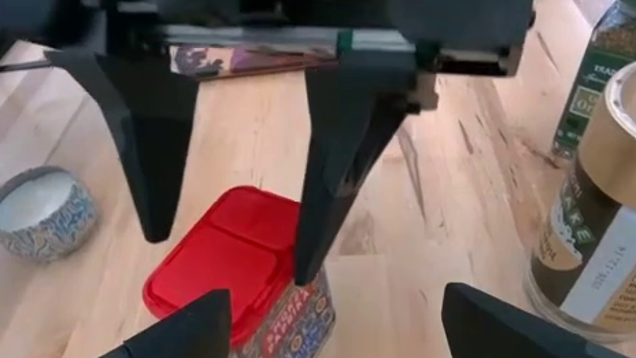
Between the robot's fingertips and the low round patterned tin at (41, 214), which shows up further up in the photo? the low round patterned tin at (41, 214)
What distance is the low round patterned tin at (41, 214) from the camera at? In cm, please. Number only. 26.4
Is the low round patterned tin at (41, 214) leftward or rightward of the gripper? left
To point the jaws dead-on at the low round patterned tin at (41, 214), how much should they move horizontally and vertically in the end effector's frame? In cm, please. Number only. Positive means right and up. -16.4, -2.4
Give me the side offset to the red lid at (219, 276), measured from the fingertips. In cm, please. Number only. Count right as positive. -3.8
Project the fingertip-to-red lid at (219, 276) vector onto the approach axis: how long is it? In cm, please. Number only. 4.5
